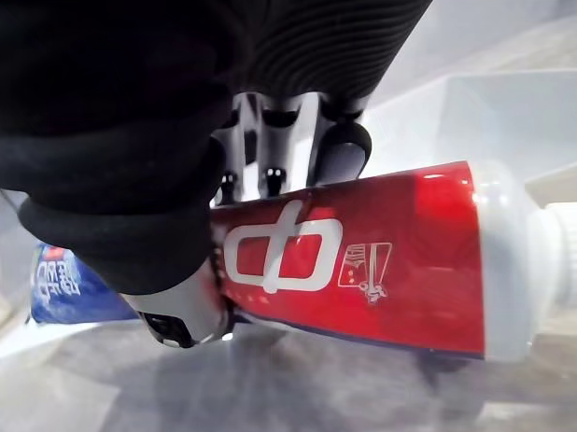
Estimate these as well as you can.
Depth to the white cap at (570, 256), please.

6.2cm

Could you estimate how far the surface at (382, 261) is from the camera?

7.5cm

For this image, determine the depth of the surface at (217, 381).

12.4cm

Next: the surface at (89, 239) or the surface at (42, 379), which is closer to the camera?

the surface at (89, 239)

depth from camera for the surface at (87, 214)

6.2cm

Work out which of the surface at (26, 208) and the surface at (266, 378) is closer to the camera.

the surface at (26, 208)

